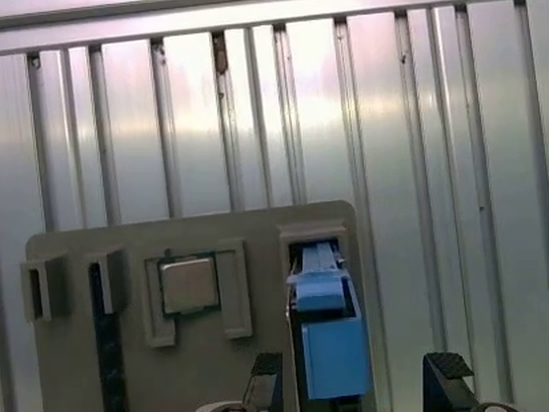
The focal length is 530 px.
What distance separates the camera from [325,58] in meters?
0.337

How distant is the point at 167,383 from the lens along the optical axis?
345 mm

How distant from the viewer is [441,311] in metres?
0.342

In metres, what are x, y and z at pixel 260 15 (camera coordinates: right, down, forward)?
(-0.009, -0.123, 0.337)

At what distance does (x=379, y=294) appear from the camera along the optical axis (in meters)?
0.343

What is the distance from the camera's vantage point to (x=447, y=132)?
0.337 meters

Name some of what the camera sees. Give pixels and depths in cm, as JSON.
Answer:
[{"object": "square silver processor chip", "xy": [189, 286], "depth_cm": 33.1}, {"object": "ribbed aluminium worktop", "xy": [539, 179], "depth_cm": 33.4}]

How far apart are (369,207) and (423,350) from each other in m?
0.098

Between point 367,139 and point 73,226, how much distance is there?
197mm

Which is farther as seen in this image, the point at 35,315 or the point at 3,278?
the point at 3,278

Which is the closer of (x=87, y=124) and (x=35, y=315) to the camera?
(x=35, y=315)

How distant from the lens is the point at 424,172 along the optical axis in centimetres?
33.9

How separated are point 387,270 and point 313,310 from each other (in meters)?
0.168

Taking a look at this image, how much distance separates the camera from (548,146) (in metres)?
0.331

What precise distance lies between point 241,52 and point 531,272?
0.237 m

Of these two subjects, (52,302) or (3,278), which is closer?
(52,302)

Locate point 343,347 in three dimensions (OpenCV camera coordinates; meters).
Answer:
(0.024, 0.048, 0.184)

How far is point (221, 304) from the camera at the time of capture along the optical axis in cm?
33.3
